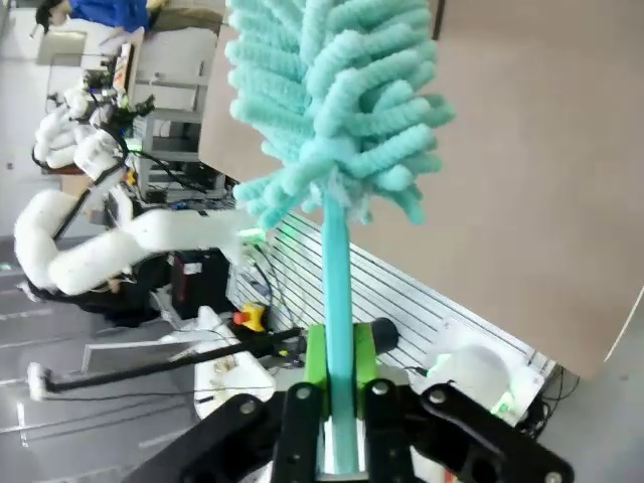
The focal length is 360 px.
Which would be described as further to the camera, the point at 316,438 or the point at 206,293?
the point at 206,293

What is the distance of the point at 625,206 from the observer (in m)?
0.324

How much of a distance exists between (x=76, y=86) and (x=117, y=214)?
103.2cm

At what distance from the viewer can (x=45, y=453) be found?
2153mm

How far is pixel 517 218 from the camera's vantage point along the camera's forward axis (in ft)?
1.434

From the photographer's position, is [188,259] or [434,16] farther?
[188,259]

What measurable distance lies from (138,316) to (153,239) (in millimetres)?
2512

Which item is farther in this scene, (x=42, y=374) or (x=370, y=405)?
(x=42, y=374)

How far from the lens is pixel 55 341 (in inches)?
131.43

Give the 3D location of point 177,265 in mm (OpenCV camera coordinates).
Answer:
(-1017, 113, 2393)

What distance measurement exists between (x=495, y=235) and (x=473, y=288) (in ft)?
0.277

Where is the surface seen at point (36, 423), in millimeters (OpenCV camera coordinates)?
(-2706, 1647, 2356)

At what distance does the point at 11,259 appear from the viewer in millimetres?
4219

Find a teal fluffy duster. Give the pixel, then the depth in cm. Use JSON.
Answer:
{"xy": [332, 101], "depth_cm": 9.6}

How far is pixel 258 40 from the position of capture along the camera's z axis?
108mm

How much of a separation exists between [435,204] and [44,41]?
6.457 meters

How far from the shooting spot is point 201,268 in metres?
2.403

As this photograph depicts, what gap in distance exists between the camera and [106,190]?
0.981 meters
